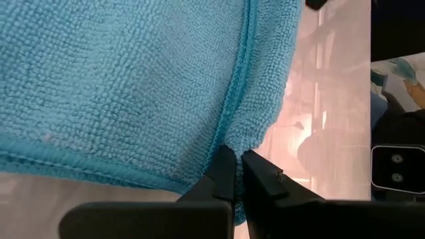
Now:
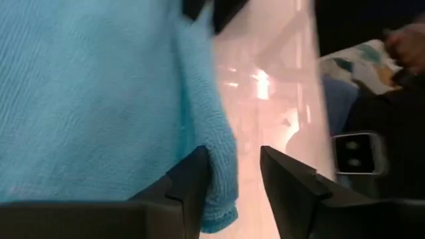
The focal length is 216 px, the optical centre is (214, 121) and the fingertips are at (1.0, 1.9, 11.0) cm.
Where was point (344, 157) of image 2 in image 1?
[386, 171]
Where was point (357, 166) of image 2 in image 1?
[399, 181]
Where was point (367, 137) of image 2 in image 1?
[420, 151]
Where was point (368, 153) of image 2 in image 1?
[415, 170]
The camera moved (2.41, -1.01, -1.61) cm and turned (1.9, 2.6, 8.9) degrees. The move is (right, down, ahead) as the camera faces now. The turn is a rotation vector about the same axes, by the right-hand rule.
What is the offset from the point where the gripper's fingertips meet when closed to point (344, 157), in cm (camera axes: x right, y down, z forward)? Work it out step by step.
Match in image 1: (386, 171)
Lens distortion: small
Without the rotation = (386, 171) rotated by (-1.9, -2.6, -8.9) degrees = (377, 151)
Disparity in x = 377 − 344 = 33 px
Pixels from centre = 377 − 214 = 163 px
Depth = (focal length × move right − pixels from centre × move ahead) ÷ disparity = (216 × 2.41 − 163 × (-1.61)) ÷ 33 = (520.56 − (-262.43)) ÷ 33 = 782.99 ÷ 33 = 23.7 cm
Right of the camera ≈ 14.5 cm
Down from the camera ≈ 4.0 cm
From the fingertips = (right, down, depth) − fingertips = (14.5, 4.0, 23.7) − (1.0, 1.9, 11.0) = (13.5, 2.1, 12.7) cm
Between the fingers? no
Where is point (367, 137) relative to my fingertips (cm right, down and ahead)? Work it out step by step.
Match in image 1: (420, 151)
Lens distortion: small
Without the rotation = (420, 151) rotated by (-1.9, -2.6, -8.9) degrees = (405, 127)
Disparity in x = 405 − 367 = 38 px
Pixels from centre = 405 − 214 = 191 px
Depth = (focal length × move right − pixels from centre × move ahead) ÷ disparity = (216 × 2.41 − 191 × (-1.61)) ÷ 38 = (520.56 − (-307.51)) ÷ 38 = 828.07 ÷ 38 = 21.8 cm
Right of the camera ≈ 15.7 cm
Down from the camera ≈ 1.6 cm
From the fingertips = (right, down, depth) − fingertips = (15.7, 1.6, 21.8) − (1.0, 1.9, 11.0) = (14.7, -0.3, 10.8) cm
Between the fingers? no
